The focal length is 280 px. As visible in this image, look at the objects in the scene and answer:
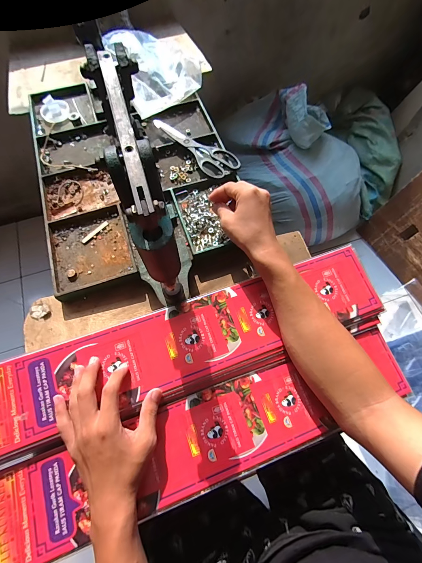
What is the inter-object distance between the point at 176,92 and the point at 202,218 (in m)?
0.345

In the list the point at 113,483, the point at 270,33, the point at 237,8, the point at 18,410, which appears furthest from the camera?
the point at 270,33

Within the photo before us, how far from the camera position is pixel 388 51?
1.264 meters

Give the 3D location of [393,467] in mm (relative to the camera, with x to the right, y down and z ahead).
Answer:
(186, 190, 281)

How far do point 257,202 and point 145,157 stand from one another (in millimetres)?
189

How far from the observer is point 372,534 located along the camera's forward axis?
0.379 m

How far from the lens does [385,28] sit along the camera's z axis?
3.922ft

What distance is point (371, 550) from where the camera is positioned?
0.363 metres

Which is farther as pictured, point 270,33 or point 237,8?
point 270,33

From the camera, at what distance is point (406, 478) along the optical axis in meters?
0.268

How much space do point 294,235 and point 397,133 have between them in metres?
1.257

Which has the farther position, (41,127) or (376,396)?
(41,127)

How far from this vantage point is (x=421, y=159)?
1214 mm

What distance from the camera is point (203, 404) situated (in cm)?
38.0

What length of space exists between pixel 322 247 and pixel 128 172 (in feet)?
4.338

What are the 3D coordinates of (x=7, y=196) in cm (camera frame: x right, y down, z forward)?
(-91.9, -38.4, 124.5)

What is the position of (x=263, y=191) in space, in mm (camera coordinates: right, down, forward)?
(74, -127, 390)

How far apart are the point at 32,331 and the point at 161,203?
13.46 inches

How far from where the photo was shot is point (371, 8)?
3.666 feet

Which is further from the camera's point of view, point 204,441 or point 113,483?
point 204,441

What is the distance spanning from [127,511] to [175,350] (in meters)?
0.180

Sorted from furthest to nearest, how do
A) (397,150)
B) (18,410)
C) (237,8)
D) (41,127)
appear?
(397,150) → (237,8) → (41,127) → (18,410)

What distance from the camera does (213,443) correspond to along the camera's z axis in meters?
0.364
